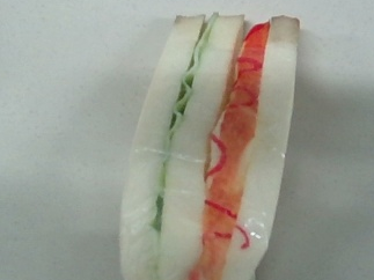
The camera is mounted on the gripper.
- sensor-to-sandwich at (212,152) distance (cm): 13.6
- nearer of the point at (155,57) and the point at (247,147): point at (247,147)
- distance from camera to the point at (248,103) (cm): 14.5
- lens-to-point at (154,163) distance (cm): 13.6
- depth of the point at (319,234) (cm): 20.9
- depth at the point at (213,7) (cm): 18.6
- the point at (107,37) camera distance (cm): 19.5
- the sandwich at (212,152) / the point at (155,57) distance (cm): 7.4
